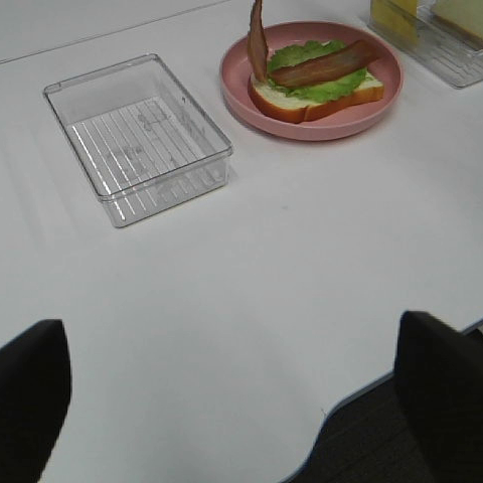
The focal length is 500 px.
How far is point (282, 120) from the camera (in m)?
0.55
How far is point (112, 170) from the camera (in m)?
0.52
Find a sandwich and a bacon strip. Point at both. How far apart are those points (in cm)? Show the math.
Sandwich: pixel (308, 81), depth ≈ 55.2 cm
Bacon strip: pixel (353, 57), depth ≈ 56.6 cm
Gap in the image plane ≈ 6.1 cm
Depth gap = 56.6 − 55.2 = 1.4 cm
Total distance = √(gap in the image plane² + depth gap²) = √(6.1² + 1.4²) = 6.3 cm
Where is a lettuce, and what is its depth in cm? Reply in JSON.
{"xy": [288, 55], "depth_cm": 59.7}
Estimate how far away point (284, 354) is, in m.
0.38
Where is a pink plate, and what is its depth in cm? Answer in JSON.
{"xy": [353, 120], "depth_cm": 54.9}
